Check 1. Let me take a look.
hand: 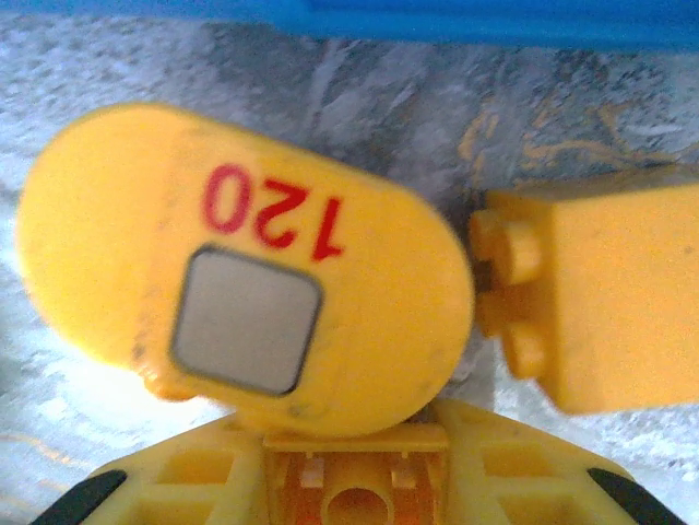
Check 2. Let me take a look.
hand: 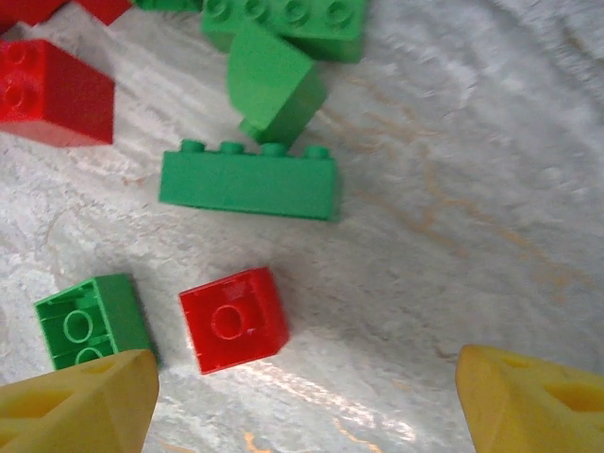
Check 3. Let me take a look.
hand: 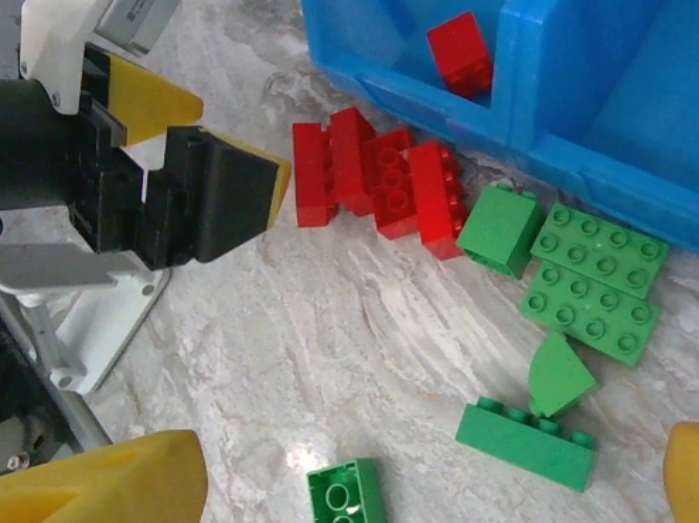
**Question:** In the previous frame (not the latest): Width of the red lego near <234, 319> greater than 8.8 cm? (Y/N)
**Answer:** N

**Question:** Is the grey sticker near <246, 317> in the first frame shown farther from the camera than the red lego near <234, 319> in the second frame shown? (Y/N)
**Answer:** N

